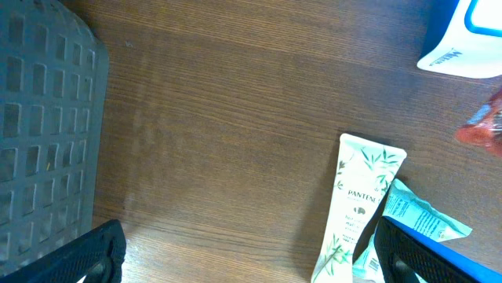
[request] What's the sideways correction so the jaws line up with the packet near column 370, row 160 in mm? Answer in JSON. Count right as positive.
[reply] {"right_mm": 138}
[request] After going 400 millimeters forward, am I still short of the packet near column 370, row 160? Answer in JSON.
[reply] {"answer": false}
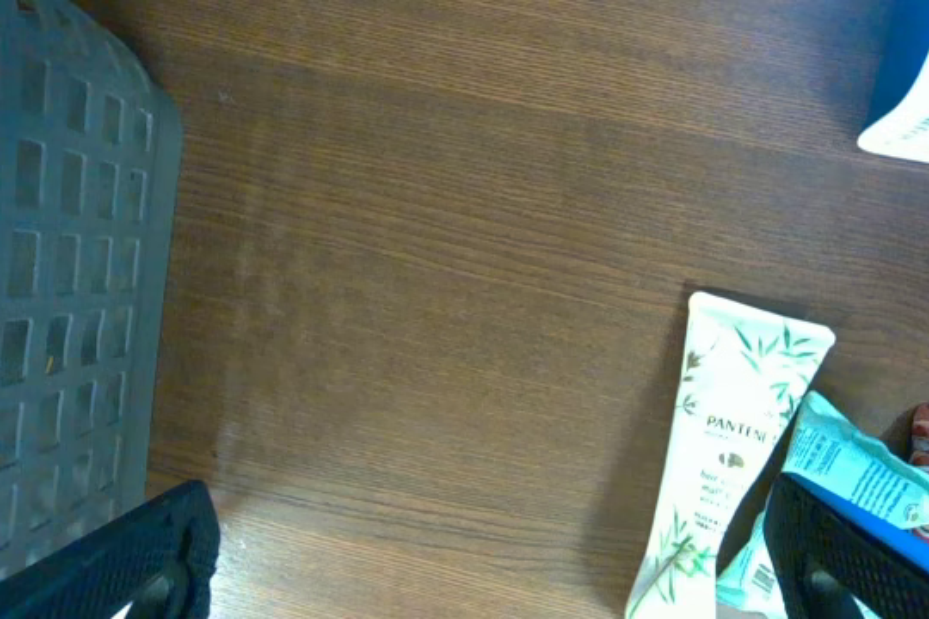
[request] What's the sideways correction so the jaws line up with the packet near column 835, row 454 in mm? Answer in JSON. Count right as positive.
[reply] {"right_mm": 177}
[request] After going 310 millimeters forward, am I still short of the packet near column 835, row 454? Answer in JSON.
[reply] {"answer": false}
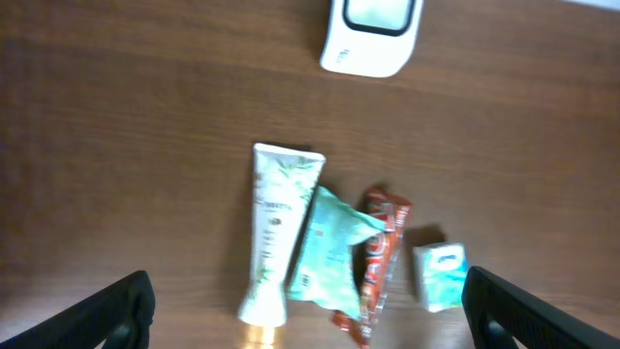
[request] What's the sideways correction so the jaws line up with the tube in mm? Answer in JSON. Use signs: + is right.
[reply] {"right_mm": -26}
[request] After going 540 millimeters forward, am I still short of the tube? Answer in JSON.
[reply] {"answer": false}
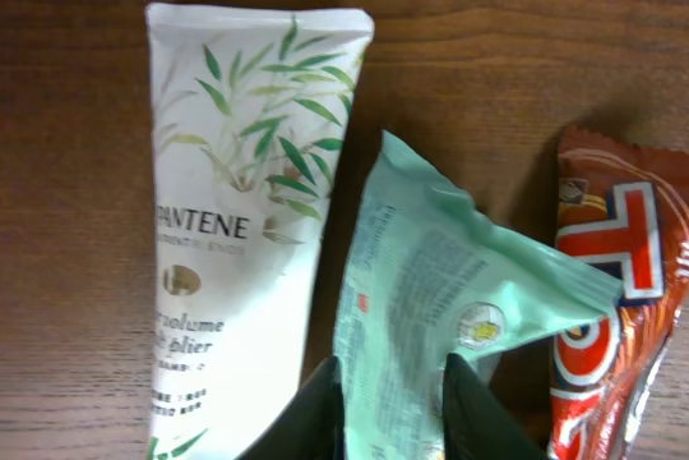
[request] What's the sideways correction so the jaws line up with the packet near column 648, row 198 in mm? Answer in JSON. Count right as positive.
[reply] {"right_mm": 71}
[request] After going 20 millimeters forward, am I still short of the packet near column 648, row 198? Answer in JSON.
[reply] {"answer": true}
